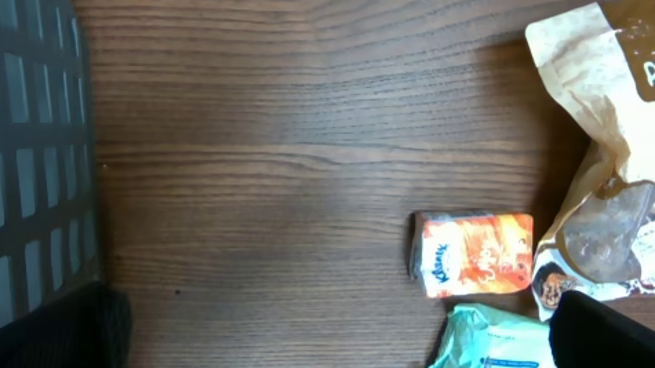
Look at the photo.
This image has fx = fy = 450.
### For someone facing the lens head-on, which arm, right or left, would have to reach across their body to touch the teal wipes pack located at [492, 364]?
right

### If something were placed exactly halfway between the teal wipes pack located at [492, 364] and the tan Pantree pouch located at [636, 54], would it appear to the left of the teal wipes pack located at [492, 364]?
no

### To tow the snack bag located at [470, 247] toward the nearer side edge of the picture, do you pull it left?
no

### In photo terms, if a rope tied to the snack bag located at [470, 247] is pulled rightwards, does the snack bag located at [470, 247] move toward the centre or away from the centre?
away from the centre

